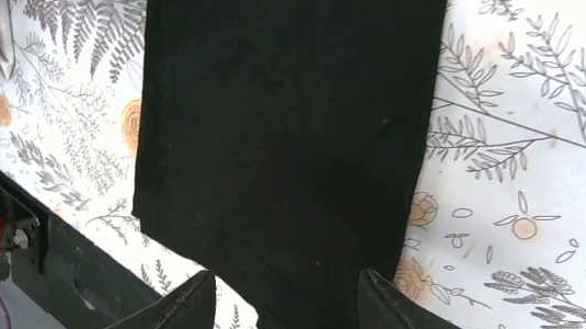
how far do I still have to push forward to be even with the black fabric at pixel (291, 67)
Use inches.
~4.4 in

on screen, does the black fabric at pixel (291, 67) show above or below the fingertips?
above

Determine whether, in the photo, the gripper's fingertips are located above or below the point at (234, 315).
above

